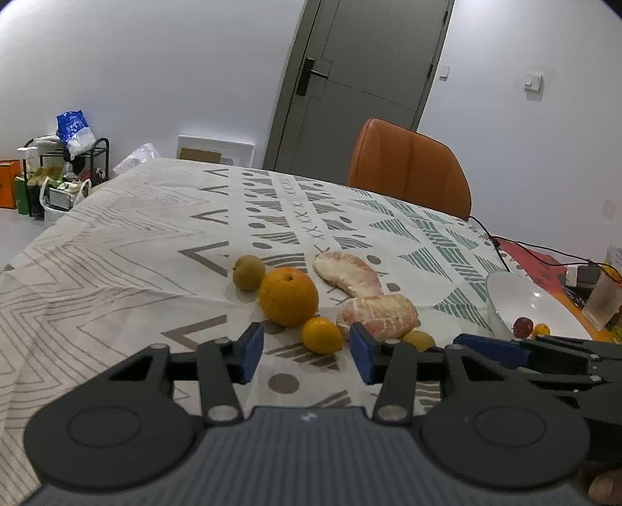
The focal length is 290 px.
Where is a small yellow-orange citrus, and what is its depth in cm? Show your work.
Position in the image: (322, 334)
Opposite edges: (312, 352), (331, 322)
Span in pixels = √((331 − 312)² + (352 − 322)²) = 36 px
Physical span ≈ 2.3 cm
Distance from the camera = focal length × physical span / span in pixels = 290 × 2.3 / 36 = 18.5 cm
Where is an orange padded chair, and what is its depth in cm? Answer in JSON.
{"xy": [408, 167], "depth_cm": 82.1}
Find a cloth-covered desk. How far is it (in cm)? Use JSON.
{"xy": [116, 241], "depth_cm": 21.4}
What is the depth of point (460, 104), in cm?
123.7
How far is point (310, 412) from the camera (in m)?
0.060
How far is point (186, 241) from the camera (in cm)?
24.2
